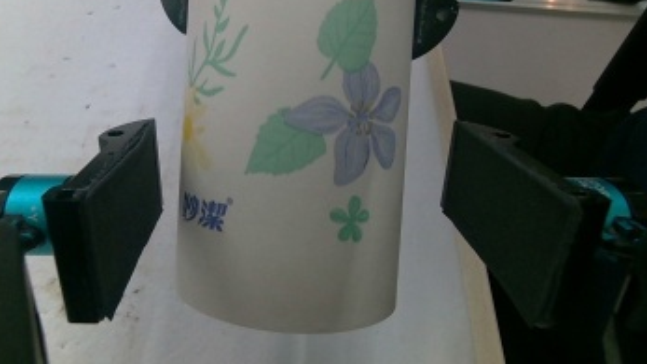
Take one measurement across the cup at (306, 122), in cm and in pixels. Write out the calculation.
Real size ≈ 4.9 cm
Edges: (185, 120), (405, 124)
Size in pixels = √((405 − 185)² + (124 − 120)²) = 220 px
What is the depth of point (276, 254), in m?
0.082
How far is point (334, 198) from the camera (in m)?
0.081
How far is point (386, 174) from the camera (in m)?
0.086
